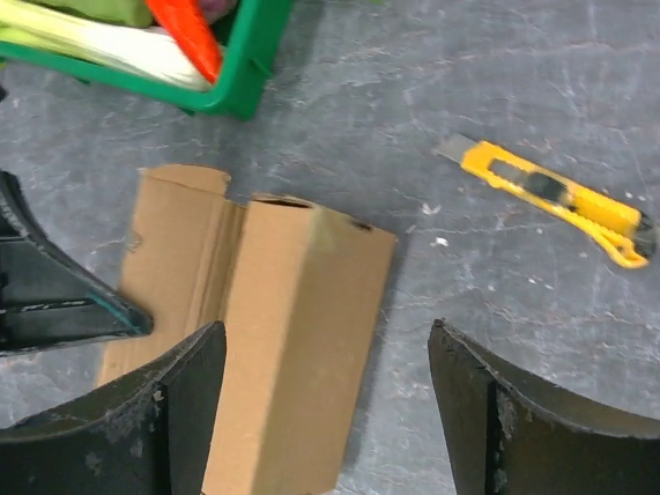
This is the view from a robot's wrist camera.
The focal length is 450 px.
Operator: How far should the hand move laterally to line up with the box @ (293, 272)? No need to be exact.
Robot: 2 centimeters left
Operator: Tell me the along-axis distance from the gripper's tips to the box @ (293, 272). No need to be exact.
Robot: 8 centimeters
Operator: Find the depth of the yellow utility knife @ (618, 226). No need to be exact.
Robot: 27 centimeters
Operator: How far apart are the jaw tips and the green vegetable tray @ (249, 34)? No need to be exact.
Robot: 25 centimeters
